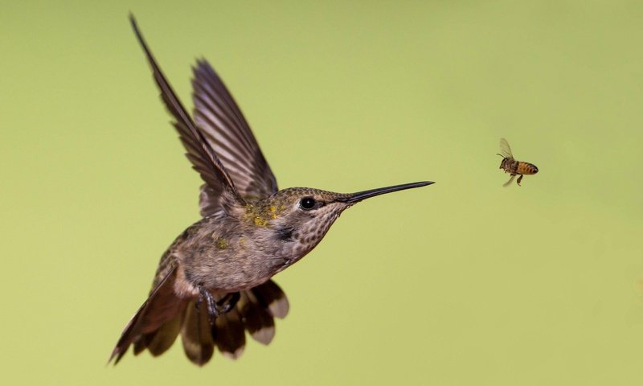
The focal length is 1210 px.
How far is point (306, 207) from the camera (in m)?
0.268
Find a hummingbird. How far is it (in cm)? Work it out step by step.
Position in the image: (227, 233)
Endpoints: (207, 62), (207, 361)
Size in pixels = 361 - 62 = 299 px
Real size ≈ 7.2 cm
Depth = focal length · real size / size in pixels = 1210 · 7.2 / 299 = 29.1 cm
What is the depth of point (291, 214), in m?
0.269
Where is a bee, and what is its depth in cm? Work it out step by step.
Position in the image: (513, 164)
Endpoints: (500, 138), (523, 175)
Size in pixels = √((523 - 500)² + (175 - 138)²) = 44 px
Real size ≈ 1.0 cm
Depth = focal length · real size / size in pixels = 1210 · 1.0 / 44 = 27.5 cm
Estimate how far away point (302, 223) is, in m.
0.267
